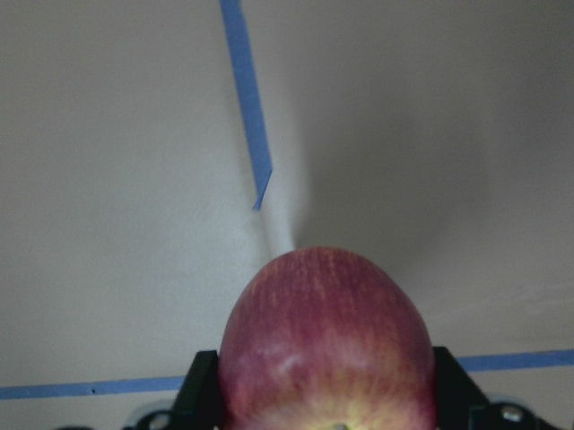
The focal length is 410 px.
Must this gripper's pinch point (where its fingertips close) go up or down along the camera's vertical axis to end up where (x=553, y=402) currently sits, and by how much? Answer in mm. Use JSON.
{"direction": "down", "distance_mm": 40}

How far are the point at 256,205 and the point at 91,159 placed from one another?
0.087 metres

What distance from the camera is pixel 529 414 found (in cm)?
10.5

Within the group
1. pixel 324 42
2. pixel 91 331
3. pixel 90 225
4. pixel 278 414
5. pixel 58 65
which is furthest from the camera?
pixel 91 331

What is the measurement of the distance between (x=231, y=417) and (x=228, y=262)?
104 mm

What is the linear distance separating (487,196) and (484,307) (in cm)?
5.7

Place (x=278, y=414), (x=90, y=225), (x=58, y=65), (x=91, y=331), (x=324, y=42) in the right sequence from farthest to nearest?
(x=91, y=331), (x=90, y=225), (x=58, y=65), (x=324, y=42), (x=278, y=414)

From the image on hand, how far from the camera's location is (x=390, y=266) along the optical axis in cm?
20.4

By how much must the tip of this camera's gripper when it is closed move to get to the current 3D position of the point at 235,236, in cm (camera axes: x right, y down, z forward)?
(-4.0, -4.8, 5.2)

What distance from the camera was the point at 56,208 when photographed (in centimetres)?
22.2

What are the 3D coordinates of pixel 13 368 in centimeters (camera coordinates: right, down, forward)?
(-18.0, 10.1, 26.6)

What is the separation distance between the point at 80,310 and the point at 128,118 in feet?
0.393

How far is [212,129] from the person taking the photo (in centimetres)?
19.5

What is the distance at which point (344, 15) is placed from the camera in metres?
0.171

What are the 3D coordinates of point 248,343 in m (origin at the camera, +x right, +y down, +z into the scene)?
(-0.013, 0.039, 0.122)

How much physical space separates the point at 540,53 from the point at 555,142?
0.124 feet

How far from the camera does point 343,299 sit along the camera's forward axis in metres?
0.125

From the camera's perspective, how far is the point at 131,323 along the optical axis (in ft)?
0.785

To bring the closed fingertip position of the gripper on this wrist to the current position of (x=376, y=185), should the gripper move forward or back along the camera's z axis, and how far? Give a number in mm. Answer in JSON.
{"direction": "forward", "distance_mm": 33}

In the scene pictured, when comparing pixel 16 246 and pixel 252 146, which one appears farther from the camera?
pixel 16 246

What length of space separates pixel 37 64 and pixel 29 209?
78 mm

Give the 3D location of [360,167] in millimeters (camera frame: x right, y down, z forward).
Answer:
(31, -21, 191)

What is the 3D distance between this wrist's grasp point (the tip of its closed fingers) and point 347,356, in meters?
0.051

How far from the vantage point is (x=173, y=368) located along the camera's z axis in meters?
0.245

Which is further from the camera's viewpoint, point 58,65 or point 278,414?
point 58,65

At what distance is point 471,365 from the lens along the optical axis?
0.216 metres

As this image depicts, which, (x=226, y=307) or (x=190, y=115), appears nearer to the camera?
(x=190, y=115)
